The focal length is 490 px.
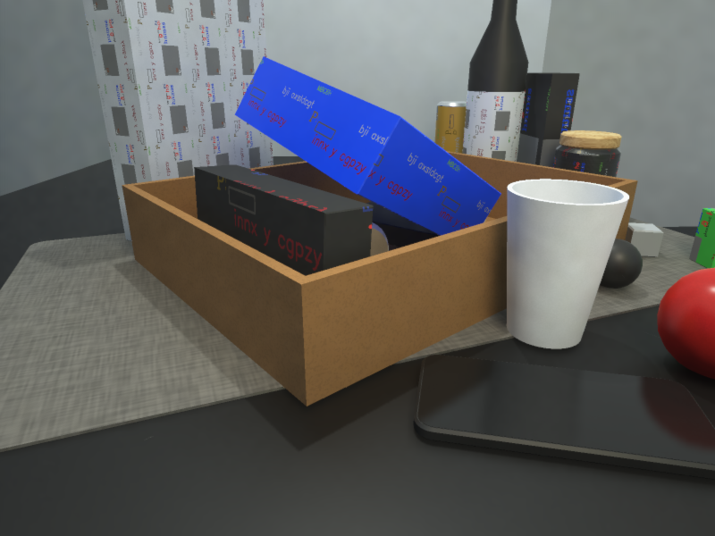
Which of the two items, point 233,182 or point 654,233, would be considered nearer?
point 233,182

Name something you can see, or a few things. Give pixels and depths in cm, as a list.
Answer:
- box (365, 149): 34.6 cm
- block (644, 238): 49.4 cm
- ball (622, 265): 40.4 cm
- cup (557, 256): 30.5 cm

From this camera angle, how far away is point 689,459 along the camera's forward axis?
0.760 feet

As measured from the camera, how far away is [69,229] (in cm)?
58.9

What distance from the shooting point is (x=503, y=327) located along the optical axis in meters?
0.36

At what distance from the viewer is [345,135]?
36.3 cm

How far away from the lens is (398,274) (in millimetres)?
295

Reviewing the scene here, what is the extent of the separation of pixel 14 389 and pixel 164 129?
292 millimetres

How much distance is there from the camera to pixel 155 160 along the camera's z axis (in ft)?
1.61

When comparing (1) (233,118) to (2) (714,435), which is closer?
(2) (714,435)

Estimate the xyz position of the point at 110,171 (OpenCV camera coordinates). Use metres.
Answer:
(-0.461, -0.179, 0.918)

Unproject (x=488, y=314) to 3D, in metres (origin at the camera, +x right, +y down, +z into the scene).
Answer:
(0.100, 0.035, 0.377)

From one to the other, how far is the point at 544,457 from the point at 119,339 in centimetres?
28.2

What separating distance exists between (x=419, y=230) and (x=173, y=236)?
236 mm

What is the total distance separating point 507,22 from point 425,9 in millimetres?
406

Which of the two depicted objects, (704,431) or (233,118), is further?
(233,118)

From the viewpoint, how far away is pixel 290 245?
313mm

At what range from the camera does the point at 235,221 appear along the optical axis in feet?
1.21
